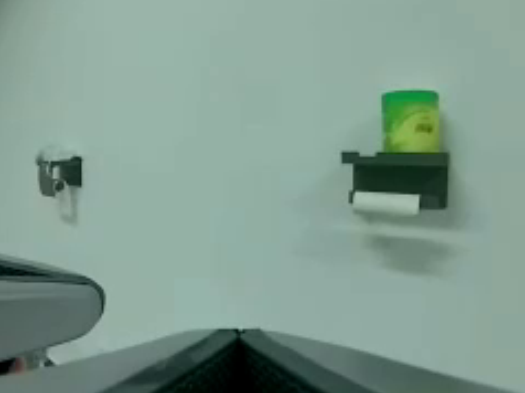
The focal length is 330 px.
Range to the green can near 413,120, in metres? I'd say 0.465 m.
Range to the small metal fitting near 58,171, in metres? I'd say 1.146 m.
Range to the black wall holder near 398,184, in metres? I'd say 0.511 m.
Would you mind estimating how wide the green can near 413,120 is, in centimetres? About 8.8 cm across.
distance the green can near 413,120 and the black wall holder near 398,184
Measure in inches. They're about 4.3 in apart.
